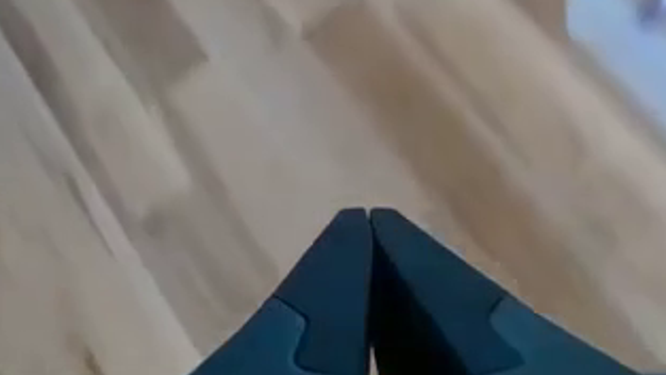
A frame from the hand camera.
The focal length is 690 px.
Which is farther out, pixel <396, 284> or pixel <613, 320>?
Pixel <613, 320>

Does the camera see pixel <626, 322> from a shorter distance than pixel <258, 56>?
Yes

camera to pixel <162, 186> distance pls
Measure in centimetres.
34.9 centimeters

